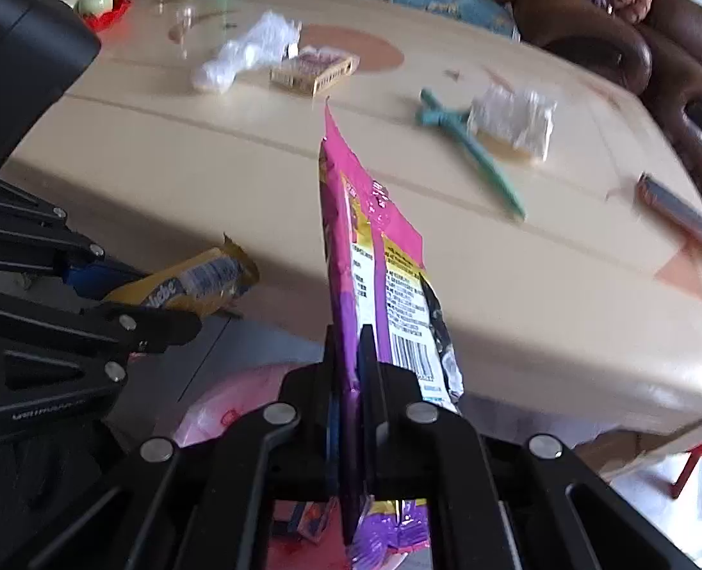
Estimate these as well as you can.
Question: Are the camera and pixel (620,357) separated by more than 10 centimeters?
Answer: yes

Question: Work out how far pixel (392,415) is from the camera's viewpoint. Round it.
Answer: 8 centimeters

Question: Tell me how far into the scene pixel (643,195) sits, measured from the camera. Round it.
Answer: 38 centimeters

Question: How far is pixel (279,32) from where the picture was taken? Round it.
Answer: 38 centimeters

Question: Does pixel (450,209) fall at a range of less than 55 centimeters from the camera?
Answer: yes

